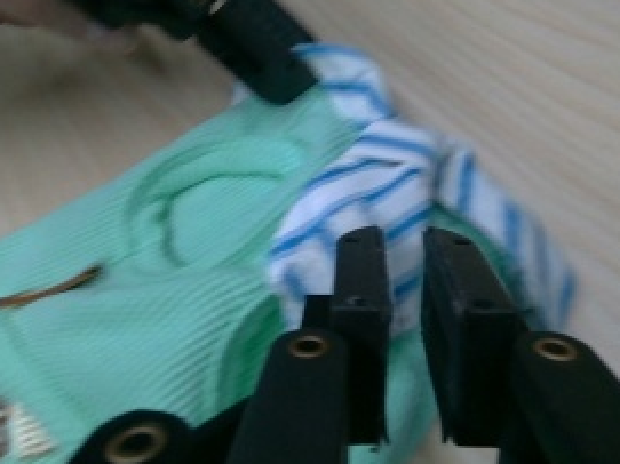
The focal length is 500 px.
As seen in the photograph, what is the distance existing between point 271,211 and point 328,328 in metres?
0.08

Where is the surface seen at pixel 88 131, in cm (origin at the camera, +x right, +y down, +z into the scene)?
(-9.4, -4.3, 22.0)

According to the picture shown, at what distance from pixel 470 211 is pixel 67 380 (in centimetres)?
11.5

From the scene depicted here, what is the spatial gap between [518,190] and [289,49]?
0.303 ft

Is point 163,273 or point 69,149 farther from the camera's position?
point 69,149

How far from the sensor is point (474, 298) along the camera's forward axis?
0.240 feet

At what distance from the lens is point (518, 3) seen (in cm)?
20.1

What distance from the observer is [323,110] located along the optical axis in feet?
0.54

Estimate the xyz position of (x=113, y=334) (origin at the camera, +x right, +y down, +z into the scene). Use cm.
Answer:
(-5.0, 2.7, 13.2)

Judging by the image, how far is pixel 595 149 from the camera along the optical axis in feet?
0.53

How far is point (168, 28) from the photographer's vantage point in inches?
6.79

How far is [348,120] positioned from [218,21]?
0.06 metres

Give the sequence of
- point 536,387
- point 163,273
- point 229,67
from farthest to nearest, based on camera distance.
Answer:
point 229,67
point 163,273
point 536,387

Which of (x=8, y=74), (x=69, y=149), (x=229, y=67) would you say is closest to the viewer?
(x=229, y=67)

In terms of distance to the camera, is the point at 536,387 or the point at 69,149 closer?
the point at 536,387

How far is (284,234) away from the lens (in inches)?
4.74

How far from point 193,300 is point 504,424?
0.272 feet

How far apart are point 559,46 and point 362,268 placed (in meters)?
0.15

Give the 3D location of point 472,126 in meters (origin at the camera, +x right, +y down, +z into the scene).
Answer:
(0.059, -0.038, 0.176)

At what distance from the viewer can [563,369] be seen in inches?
2.43

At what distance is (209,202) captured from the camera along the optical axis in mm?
175

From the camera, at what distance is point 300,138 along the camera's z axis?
0.544 ft

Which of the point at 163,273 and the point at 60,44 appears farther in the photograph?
the point at 60,44
